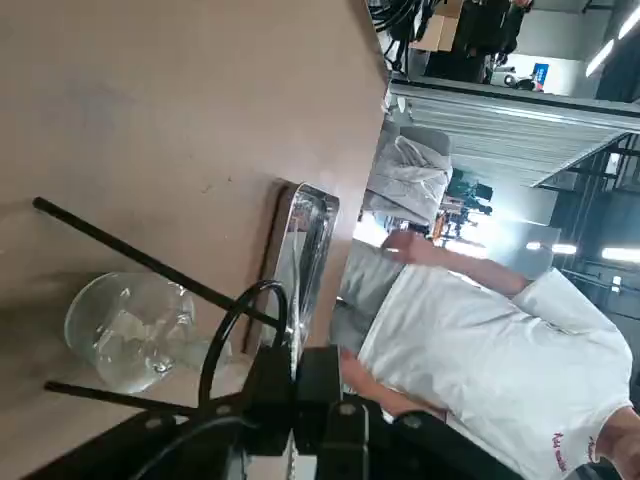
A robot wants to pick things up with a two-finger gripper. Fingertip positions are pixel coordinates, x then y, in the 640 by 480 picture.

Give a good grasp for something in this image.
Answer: [[179, 251], [205, 316]]

